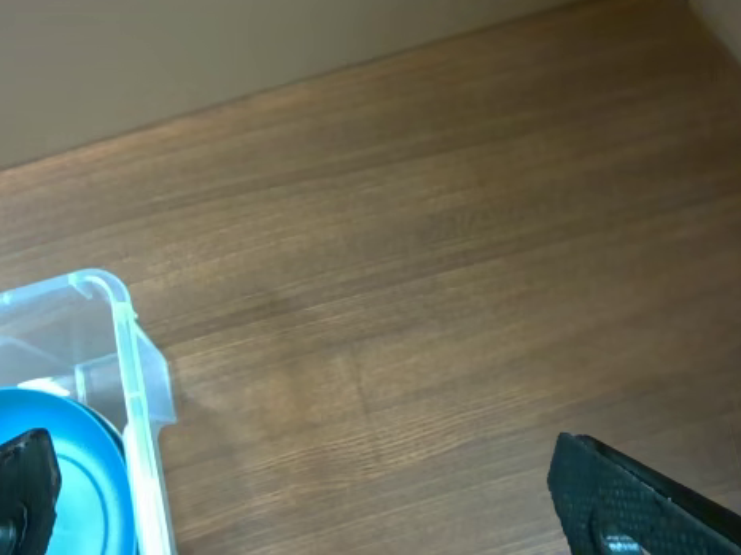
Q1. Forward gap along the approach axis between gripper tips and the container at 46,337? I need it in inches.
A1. ~9.5 in

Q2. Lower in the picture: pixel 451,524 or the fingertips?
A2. pixel 451,524

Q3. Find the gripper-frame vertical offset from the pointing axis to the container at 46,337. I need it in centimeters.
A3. down: 12.9 cm

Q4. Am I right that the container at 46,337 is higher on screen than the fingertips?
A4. yes

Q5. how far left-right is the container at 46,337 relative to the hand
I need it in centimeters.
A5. left: 19.6 cm

